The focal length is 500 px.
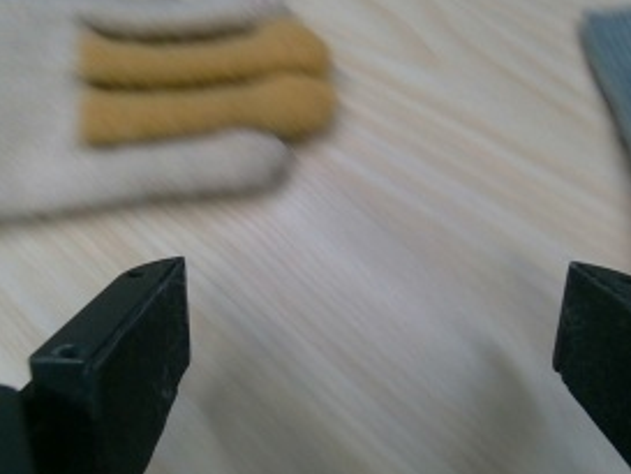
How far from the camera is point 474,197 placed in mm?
134

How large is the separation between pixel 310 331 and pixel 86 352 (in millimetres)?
62

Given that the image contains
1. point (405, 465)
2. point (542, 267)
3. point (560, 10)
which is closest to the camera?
point (405, 465)

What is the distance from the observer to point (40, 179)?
12.7 cm

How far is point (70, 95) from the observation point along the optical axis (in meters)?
0.130

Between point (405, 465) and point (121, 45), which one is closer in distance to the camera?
point (405, 465)

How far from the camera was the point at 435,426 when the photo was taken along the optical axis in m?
0.107

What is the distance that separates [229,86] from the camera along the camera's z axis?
0.139m

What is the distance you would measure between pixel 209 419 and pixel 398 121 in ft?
0.312

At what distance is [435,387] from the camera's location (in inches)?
4.36

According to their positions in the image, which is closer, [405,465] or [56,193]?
[405,465]

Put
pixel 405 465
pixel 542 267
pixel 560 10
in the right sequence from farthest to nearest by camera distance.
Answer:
1. pixel 560 10
2. pixel 542 267
3. pixel 405 465

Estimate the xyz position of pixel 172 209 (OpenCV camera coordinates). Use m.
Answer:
(-0.037, -0.007, 0.131)

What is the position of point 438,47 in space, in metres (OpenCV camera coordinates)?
(0.039, -0.060, 0.161)

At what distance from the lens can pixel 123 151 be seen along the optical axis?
12.9cm

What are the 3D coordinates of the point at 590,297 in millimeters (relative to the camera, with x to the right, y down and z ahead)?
(45, 10, 82)

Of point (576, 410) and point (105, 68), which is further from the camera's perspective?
point (105, 68)

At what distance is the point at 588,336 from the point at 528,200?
60 mm

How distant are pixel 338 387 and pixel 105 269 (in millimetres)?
63

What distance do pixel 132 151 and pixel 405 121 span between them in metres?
0.076

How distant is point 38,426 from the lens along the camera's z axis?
61 millimetres

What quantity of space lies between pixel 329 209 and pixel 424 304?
0.034 m

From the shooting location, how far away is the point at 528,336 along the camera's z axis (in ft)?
0.383
